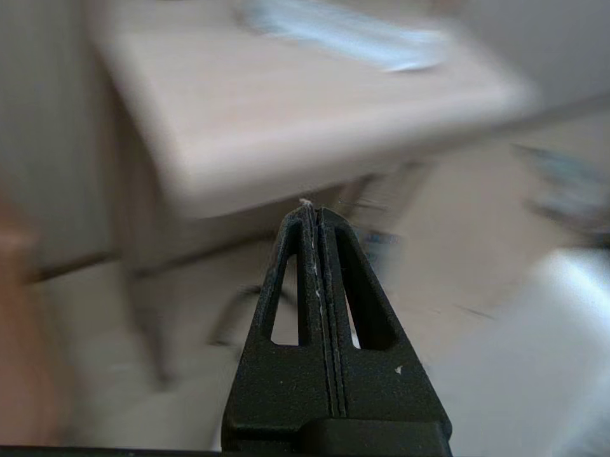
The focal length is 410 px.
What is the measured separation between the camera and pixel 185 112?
1.136 ft

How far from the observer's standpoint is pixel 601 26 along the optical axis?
4.639 ft

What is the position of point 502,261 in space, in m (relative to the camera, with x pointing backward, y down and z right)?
(-1.364, 0.108, 0.630)

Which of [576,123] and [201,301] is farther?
[576,123]

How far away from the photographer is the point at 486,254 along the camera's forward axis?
4.482 ft

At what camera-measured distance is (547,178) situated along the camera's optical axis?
5.346 feet

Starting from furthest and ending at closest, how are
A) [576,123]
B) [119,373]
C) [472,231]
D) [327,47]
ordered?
[576,123], [472,231], [119,373], [327,47]

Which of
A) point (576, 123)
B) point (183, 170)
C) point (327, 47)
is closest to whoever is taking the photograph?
point (183, 170)

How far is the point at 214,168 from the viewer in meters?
0.348

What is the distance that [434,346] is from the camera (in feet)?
3.665

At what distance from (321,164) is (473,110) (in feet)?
0.702

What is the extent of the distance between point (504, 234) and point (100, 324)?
1281 mm

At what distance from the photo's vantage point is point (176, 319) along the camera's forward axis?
41.92 inches

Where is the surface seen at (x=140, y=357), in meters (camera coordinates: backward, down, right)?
(-0.984, 0.317, -0.403)

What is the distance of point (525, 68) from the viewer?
4.589 ft

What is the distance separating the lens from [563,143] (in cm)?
177.6

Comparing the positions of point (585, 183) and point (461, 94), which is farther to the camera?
point (585, 183)

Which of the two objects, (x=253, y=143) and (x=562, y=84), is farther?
(x=562, y=84)

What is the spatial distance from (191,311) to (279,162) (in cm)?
80.8

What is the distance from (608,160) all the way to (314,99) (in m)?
1.835

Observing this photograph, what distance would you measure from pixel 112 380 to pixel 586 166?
1853 millimetres

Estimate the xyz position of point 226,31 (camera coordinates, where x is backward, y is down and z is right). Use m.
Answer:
(-0.433, -0.208, -0.083)

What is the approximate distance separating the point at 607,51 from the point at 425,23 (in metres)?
1.461
